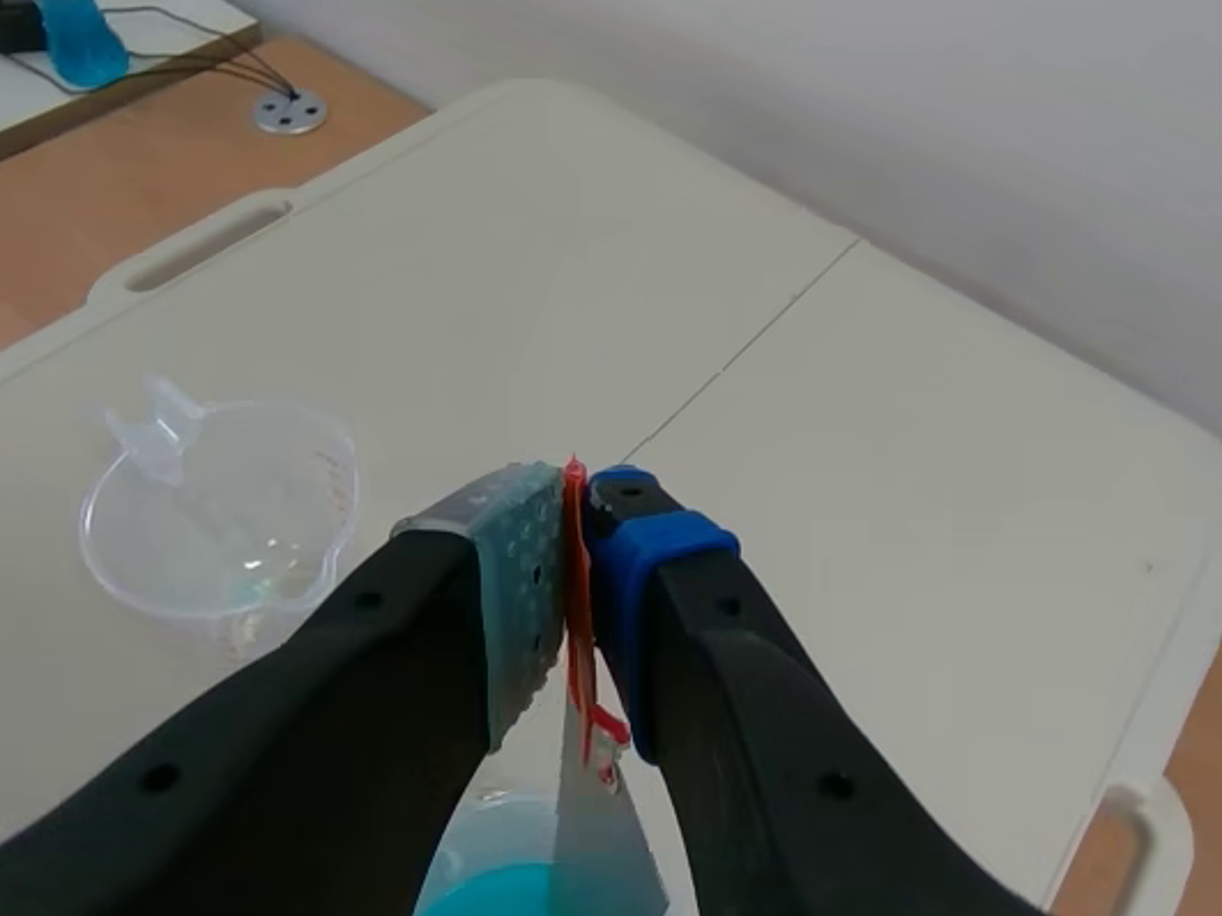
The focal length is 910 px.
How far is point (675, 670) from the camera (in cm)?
9.3
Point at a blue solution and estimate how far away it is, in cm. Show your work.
Position in the image: (88, 56)
Edges: (50, 47), (103, 21)
Span in the image = sqrt((103 - 50)^2 + (47 - 21)^2) = 59 px
Physical span: about 5.7 cm
Distance = focal length * physical span / span in the image = 910 * 5.7 / 59 = 87.9 cm
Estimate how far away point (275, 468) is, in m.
0.36
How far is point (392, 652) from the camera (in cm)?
8.3
